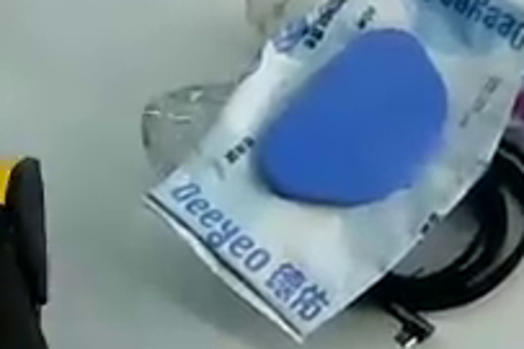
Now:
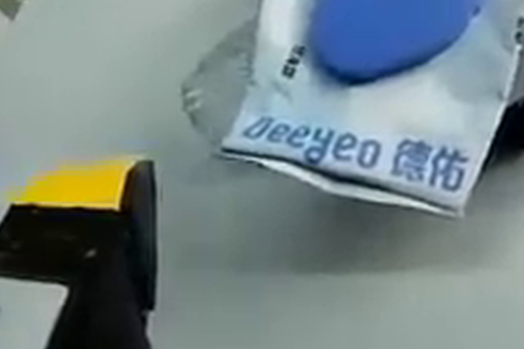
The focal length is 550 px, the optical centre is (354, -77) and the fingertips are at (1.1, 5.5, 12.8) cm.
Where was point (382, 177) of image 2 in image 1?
[258, 283]
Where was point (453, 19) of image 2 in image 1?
[383, 182]
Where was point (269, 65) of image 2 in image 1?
[219, 142]
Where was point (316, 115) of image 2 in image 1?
[233, 206]
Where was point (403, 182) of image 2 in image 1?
[272, 295]
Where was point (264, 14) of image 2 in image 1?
[237, 94]
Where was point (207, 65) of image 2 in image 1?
[179, 96]
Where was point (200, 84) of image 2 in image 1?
[165, 108]
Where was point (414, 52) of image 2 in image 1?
[336, 195]
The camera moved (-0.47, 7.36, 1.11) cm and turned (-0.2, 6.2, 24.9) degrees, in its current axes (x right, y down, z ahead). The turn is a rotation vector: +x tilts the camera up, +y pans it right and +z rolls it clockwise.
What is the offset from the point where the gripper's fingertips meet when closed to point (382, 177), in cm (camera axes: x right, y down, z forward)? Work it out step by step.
Match in image 1: (258, 283)
Lens distortion: too large to triangulate
Depth ≈ 19.9 cm
Right of the camera ≈ 1.1 cm
Down from the camera ≈ 9.9 cm
Offset = (right, down, depth) − fingertips = (1.1, 9.9, 19.9) − (1.1, 5.5, 12.8) = (0.0, 4.4, 7.1) cm
Between the fingers? no
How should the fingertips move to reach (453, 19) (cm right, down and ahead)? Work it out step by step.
Match in image 1: (383, 182)
Lens distortion: too large to triangulate
Depth ≈ 24.6 cm
Right of the camera = (x − centre x) × depth ÷ focal length = (453 − 354) × 24.6 ÷ 550 = 4.4 cm
Down from the camera = (y − centre y) × depth ÷ focal length = (19 − (-77)) × 24.6 ÷ 550 = 4.3 cm
Offset = (right, down, depth) − fingertips = (4.4, 4.3, 24.6) − (1.1, 5.5, 12.8) = (3.3, -1.2, 11.8) cm
Between the fingers? no
